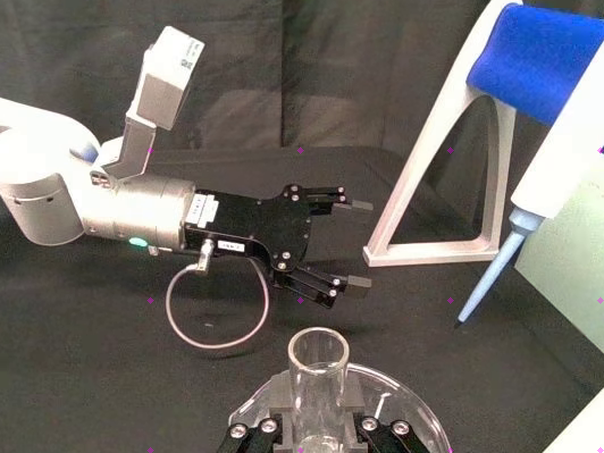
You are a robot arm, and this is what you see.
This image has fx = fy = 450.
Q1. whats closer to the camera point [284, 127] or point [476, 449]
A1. Point [476, 449].

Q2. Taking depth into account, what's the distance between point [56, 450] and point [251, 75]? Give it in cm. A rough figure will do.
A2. 59 cm.

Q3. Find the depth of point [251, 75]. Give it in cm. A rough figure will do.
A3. 72 cm.

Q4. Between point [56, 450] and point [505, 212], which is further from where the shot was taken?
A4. Point [505, 212].

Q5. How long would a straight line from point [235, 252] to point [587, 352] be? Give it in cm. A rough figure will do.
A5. 35 cm.

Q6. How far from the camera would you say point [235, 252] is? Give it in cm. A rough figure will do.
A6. 35 cm.

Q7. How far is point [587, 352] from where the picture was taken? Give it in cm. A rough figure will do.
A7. 43 cm.

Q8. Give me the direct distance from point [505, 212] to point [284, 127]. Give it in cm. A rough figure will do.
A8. 43 cm.

